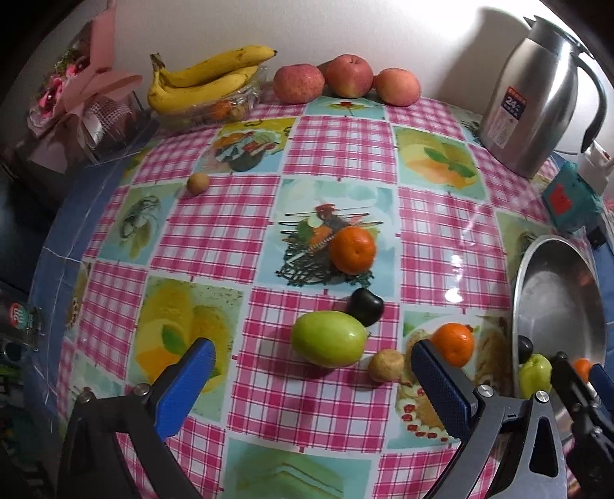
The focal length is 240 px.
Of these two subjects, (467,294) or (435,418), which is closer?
(435,418)

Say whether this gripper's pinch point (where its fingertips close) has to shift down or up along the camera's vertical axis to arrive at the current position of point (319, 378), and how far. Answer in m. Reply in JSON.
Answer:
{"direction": "down", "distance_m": 0.047}

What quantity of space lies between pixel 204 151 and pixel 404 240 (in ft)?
0.908

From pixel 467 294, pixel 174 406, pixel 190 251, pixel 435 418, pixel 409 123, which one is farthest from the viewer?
pixel 409 123

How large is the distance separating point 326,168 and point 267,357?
0.196m

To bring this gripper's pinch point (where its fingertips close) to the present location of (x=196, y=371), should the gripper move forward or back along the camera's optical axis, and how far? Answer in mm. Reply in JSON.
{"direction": "back", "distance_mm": 44}

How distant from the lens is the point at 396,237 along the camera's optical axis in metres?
0.203

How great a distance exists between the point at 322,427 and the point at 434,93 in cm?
51.2

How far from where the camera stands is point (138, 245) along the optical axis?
0.734 feet

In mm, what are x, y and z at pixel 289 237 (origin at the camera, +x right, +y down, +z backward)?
(-20, -29, -212)

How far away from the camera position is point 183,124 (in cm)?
28.8

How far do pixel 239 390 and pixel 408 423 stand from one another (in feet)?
0.448

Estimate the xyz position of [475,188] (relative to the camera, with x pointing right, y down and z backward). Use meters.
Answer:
(0.198, -0.099, -0.220)

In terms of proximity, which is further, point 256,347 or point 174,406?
point 256,347

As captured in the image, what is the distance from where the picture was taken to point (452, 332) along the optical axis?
14.2 centimetres

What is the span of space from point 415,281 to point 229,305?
0.160 m

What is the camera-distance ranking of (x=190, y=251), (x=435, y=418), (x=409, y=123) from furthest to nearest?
1. (x=409, y=123)
2. (x=190, y=251)
3. (x=435, y=418)

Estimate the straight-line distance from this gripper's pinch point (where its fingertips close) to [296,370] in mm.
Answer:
58

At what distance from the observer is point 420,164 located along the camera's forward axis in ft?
0.771

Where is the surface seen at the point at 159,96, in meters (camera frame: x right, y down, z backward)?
(-0.240, -0.275, -0.237)

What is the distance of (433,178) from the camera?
0.744 ft

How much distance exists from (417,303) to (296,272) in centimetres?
10.6

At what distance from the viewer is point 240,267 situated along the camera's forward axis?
204 mm

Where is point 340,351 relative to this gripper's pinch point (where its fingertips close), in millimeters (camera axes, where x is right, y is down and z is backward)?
(19, 16, -11)

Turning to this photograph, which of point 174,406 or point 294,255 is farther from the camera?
point 294,255

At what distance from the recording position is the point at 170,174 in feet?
0.857

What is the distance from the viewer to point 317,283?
0.194 meters
